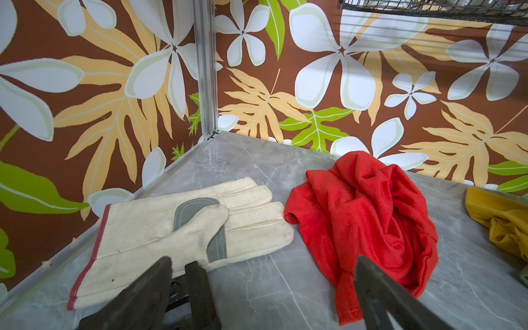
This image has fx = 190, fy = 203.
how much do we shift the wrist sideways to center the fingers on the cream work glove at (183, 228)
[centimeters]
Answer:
left by 10.1 centimeters
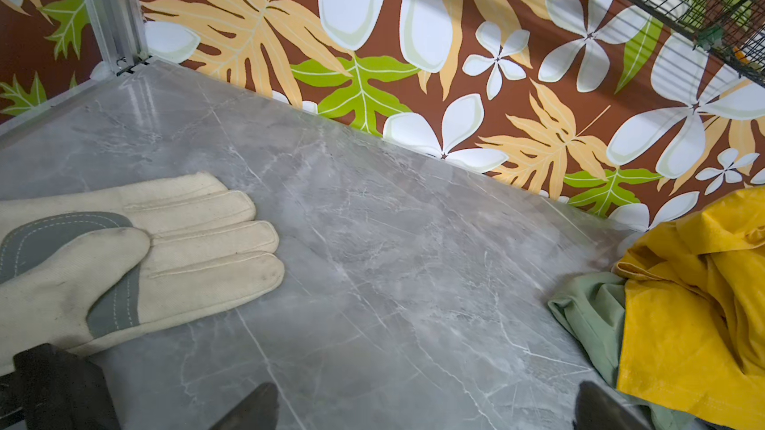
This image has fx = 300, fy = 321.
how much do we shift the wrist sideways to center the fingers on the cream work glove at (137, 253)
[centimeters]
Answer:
left by 21.1 centimeters
